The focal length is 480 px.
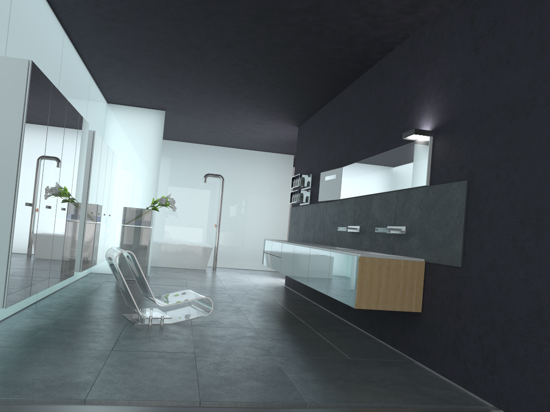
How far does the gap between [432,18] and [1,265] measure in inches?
200

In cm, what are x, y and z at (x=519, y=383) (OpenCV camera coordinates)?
(181, 124, 352)

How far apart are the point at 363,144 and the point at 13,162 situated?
4.68 meters

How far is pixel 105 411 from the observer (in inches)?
121

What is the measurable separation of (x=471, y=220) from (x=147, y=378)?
308 cm

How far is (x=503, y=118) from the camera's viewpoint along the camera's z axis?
13.1 feet

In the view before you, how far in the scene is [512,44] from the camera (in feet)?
13.0

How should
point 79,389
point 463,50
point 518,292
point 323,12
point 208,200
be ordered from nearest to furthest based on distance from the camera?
point 79,389 → point 518,292 → point 463,50 → point 323,12 → point 208,200

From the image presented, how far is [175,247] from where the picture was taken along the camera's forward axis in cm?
1340

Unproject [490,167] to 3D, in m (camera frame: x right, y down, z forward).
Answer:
(1.85, -0.42, 4.09)

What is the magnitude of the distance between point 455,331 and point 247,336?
2.32 meters

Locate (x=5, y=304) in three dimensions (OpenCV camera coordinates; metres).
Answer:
(-2.36, 0.77, 4.17)

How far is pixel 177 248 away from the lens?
44.0 ft

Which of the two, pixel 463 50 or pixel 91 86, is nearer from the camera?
pixel 463 50

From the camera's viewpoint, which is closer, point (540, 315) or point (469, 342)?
point (540, 315)

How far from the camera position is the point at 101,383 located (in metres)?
3.52

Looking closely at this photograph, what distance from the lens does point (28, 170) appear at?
4420 mm

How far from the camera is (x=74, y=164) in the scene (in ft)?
20.5

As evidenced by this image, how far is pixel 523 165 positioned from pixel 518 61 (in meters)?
0.88

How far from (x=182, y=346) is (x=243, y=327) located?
51.5 inches

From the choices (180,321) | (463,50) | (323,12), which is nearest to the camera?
(463,50)

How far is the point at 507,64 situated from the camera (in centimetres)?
400
